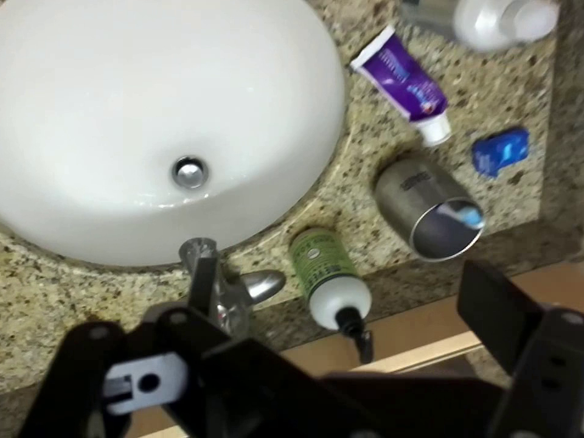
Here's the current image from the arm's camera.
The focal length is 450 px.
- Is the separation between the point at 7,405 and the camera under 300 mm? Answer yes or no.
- No
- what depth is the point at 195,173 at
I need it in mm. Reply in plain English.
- The point at 195,173 appears at a camera distance of 490 mm.
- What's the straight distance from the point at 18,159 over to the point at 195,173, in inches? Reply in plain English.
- The point at 18,159 and the point at 195,173 sit about 7.1 in from each other.
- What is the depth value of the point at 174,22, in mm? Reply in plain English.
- The range from the camera to the point at 174,22 is 401 mm.
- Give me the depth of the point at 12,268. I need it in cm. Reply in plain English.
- The estimated depth of the point at 12,268 from the camera is 49.9 cm.
